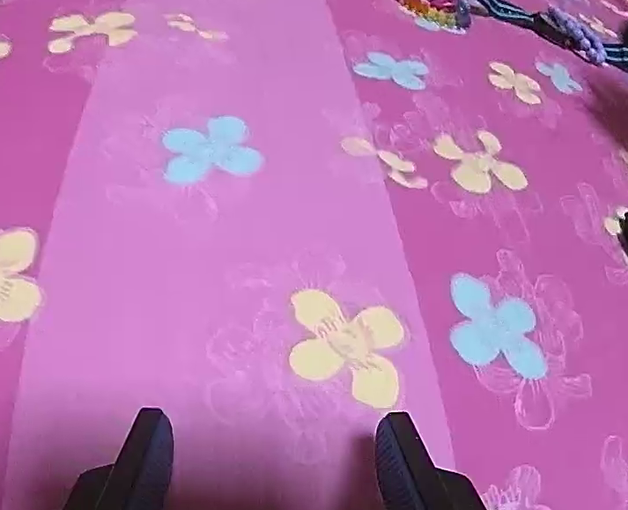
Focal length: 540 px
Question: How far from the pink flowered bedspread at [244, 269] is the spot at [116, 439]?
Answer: The straight-line distance between the spot at [116, 439] and the pink flowered bedspread at [244, 269] is 64 millimetres.

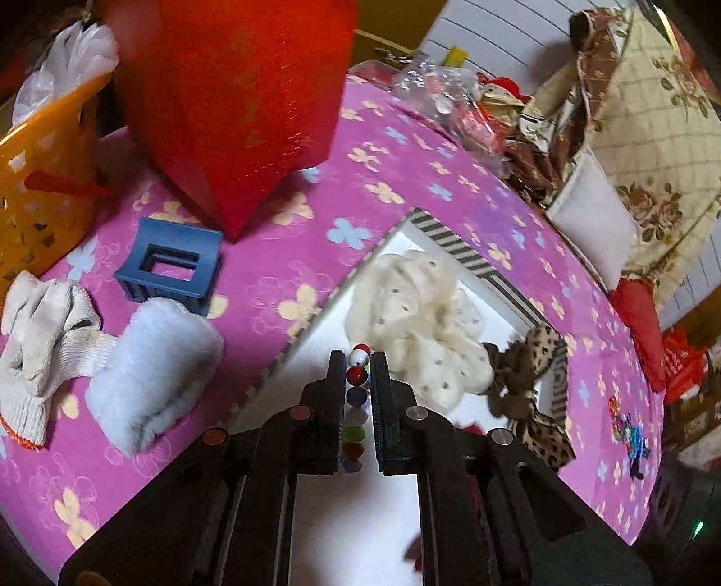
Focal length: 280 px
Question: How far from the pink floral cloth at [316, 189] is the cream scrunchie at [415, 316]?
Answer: The straight-line distance between the cream scrunchie at [415, 316] and the pink floral cloth at [316, 189] is 163 millimetres.

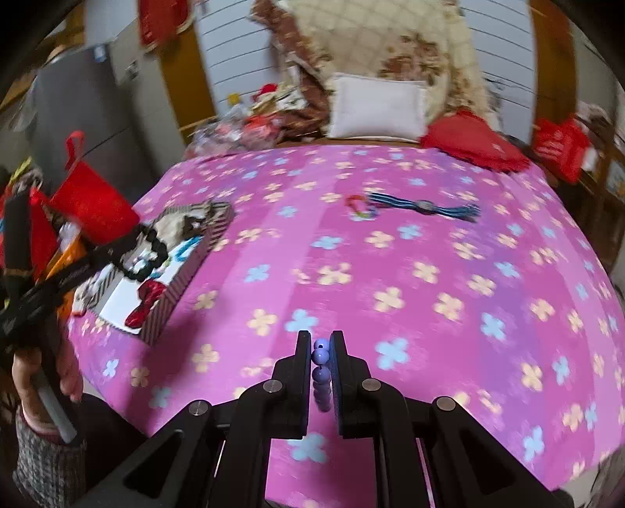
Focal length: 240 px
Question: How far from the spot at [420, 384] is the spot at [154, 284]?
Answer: The straight-line distance between the spot at [154, 284] and the spot at [420, 384] is 438 millimetres.

